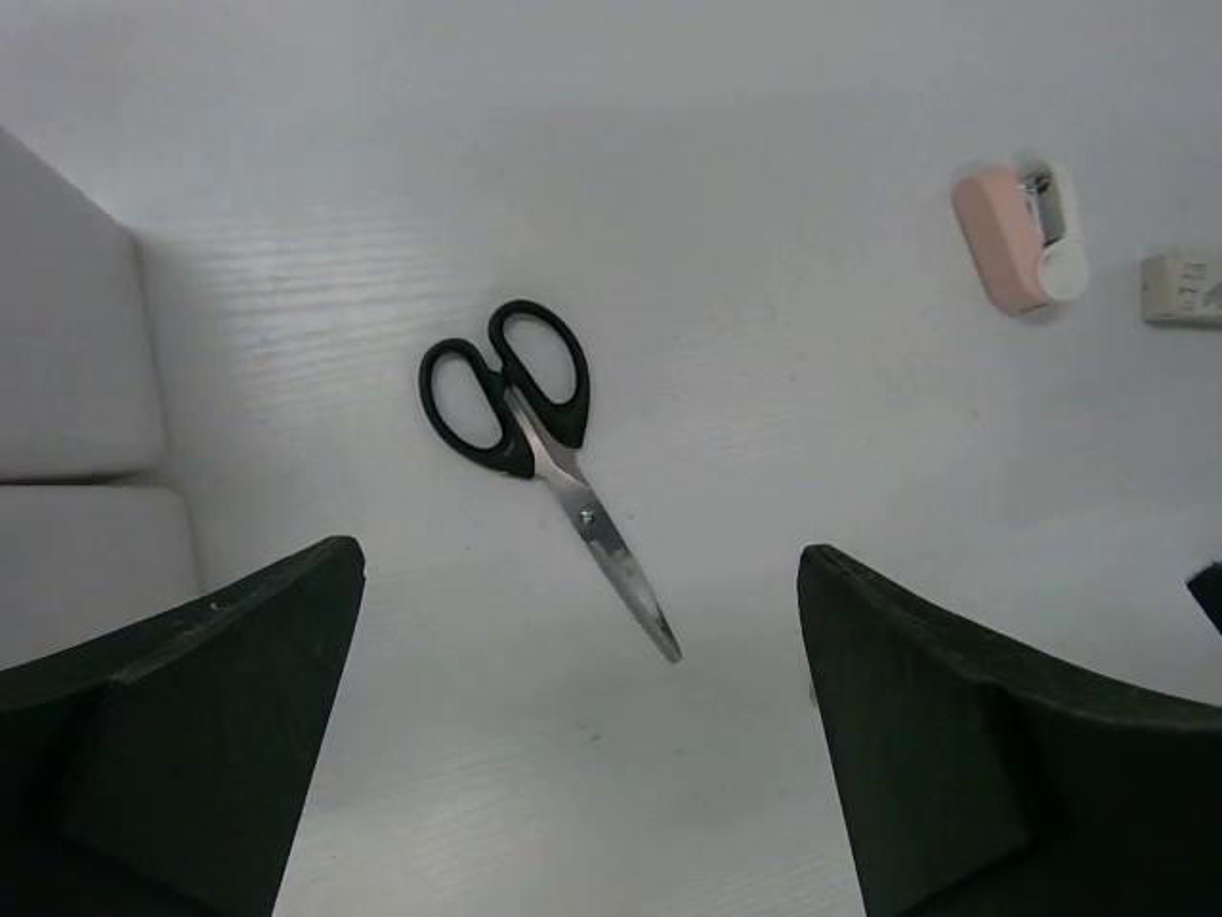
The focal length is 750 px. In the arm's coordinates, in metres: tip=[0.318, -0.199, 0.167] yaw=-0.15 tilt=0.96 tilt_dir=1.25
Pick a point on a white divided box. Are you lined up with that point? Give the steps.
White divided box: at (79, 377)
Going straight down, the gripper lands at: (500, 534)
Error right in the picture ~ -0.123 m
Error up in the picture ~ 0.045 m
Picture right, in the arm's axes = (cos(yaw), sin(yaw)) = (cos(-0.15), sin(-0.15)) = (0.989, -0.149)
Picture up, in the arm's axes = (-sin(yaw), cos(yaw)) = (0.149, 0.989)
Move = error right * picture right + error up * picture up = -0.123 * (0.989, -0.149) + 0.045 * (0.149, 0.989) = (-0.115, 0.063) m
Goal = tip + move = (0.318, -0.199) + (-0.115, 0.063) = (0.203, -0.136) m
Length of the move = sqrt((-0.115)**2 + 0.063**2) = 0.131 m
Lined up (within 0.02 m)? 0.131 >= 0.02, so no
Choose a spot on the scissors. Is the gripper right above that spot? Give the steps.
Scissors: at (541, 440)
Going straight down, the gripper lands at: (500, 534)
Error right in the picture ~ 0.015 m
Error up in the picture ~ 0.037 m
Picture right, in the arm's axes = (cos(yaw), sin(yaw)) = (cos(-0.15), sin(-0.15)) = (0.989, -0.149)
Picture up, in the arm's axes = (-sin(yaw), cos(yaw)) = (0.149, 0.989)
Move = error right * picture right + error up * picture up = 0.015 * (0.989, -0.149) + 0.037 * (0.149, 0.989) = (0.020, 0.034) m
Goal = tip + move = (0.318, -0.199) + (0.020, 0.034) = (0.338, -0.165) m
Length of the move = sqrt(0.020**2 + 0.034**2) = 0.039 m
Lined up (within 0.02 m)? 0.039 >= 0.02, so no
